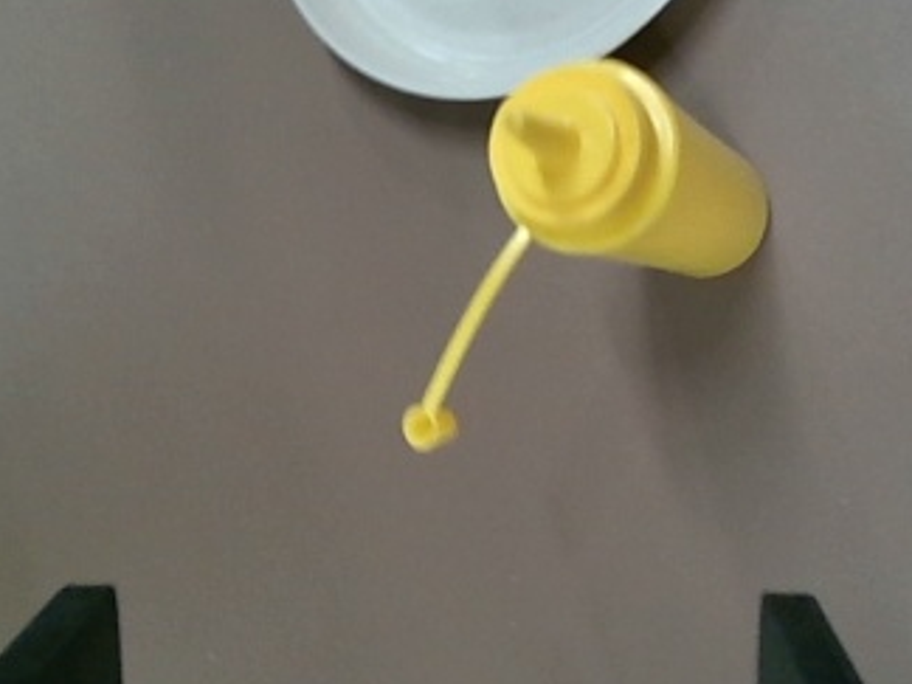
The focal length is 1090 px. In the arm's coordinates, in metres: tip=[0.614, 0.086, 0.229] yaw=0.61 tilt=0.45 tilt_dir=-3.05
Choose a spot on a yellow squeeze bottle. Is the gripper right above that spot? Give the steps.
Yellow squeeze bottle: pixel (606, 173)
Where the gripper would land: (745, 452)
Gap right in the picture ~ -0.001 m
Gap up in the picture ~ 0.079 m
Picture right, in the arm's axes = (cos(yaw), sin(yaw)) = (cos(0.61), sin(0.61)) = (0.820, 0.573)
Picture up, in the arm's axes = (-sin(yaw), cos(yaw)) = (-0.573, 0.820)
Move = gap right * picture right + gap up * picture up = -0.001 * (0.820, 0.573) + 0.079 * (-0.573, 0.820) = (-0.046, 0.064) m
New position = tip + move = (0.614, 0.086) + (-0.046, 0.064) = (0.568, 0.150) m
Length of the move = sqrt((-0.046)**2 + 0.064**2) = 0.079 m
Lined up (within 0.02 m)? 0.079 >= 0.02, so no
